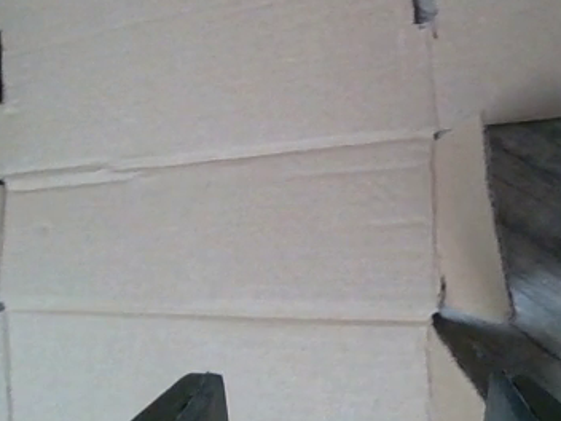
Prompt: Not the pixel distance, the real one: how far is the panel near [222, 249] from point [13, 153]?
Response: The panel near [222, 249] and point [13, 153] sit about 10.9 centimeters from each other.

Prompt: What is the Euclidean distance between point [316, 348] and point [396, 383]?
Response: The distance separating point [316, 348] and point [396, 383] is roughly 2.6 centimeters.

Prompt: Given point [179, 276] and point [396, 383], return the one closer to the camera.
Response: In the comparison between point [179, 276] and point [396, 383], the closer to the camera is point [396, 383].

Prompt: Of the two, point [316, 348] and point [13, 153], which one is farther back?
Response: Between point [316, 348] and point [13, 153], the greater distance from the camera belongs to point [13, 153].

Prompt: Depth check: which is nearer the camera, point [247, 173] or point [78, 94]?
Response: Between point [247, 173] and point [78, 94], the lens is nearest to point [247, 173].

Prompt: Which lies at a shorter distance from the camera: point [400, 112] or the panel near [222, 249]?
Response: In the depth comparison of point [400, 112] and the panel near [222, 249], the closer one is point [400, 112].

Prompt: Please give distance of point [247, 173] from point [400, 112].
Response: Taking depth into account, point [247, 173] and point [400, 112] are 5.3 centimeters apart.

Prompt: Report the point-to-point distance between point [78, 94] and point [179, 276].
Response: Point [78, 94] and point [179, 276] are 8.1 centimeters apart.

